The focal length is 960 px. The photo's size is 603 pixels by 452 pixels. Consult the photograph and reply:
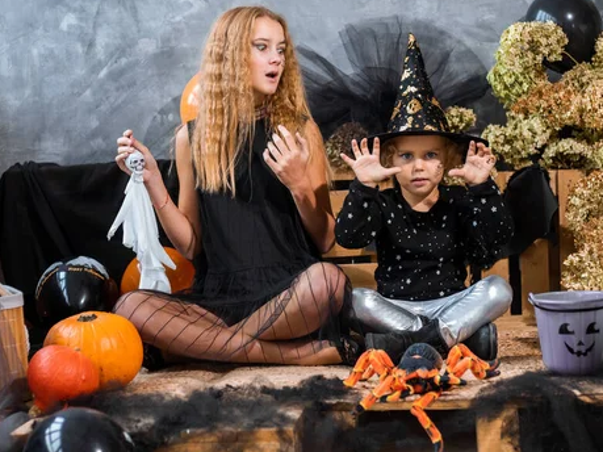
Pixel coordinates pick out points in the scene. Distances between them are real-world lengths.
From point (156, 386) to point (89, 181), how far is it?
140cm

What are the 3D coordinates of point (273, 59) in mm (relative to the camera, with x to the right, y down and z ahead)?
(-90, -540, 3111)

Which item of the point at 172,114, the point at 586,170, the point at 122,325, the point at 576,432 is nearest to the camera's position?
the point at 576,432

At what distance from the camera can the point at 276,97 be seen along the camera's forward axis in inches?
127

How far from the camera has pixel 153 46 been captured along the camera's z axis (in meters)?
4.40

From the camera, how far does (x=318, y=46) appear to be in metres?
4.31

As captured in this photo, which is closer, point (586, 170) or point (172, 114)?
point (586, 170)

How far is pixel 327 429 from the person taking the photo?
241 cm

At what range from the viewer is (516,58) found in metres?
3.75

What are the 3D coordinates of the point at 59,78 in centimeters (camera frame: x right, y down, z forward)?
(-112, -68, 444)

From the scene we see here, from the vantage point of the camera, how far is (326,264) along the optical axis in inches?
115

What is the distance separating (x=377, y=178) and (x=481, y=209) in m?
0.34

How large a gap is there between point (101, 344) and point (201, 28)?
2.06m

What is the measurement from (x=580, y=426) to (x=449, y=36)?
2330mm

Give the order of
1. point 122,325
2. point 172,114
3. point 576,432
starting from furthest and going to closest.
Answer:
1. point 172,114
2. point 122,325
3. point 576,432

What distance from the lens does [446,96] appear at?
4.03 m

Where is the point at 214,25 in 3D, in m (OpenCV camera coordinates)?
(-0.29, -0.67, 3.19)

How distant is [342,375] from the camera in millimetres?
2778

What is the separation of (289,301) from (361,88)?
1.28 metres

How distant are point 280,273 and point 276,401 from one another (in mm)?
719

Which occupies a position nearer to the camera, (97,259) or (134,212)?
(134,212)

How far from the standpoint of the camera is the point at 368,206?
2950 mm

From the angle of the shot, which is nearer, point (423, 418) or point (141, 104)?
point (423, 418)
